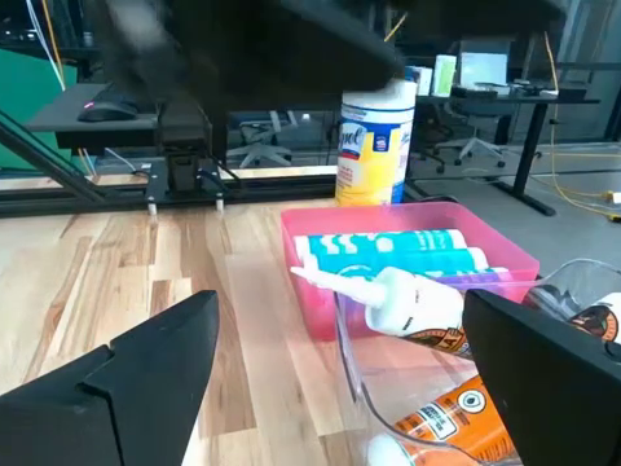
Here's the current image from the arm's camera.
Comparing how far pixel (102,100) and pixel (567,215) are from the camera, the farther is pixel (567,215).
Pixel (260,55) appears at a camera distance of 0.13 metres.
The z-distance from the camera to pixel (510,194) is 3.33 metres.
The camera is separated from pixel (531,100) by 2.59 metres.
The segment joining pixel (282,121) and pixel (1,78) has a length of 2.00 metres.
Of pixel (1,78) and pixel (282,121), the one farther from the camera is pixel (282,121).
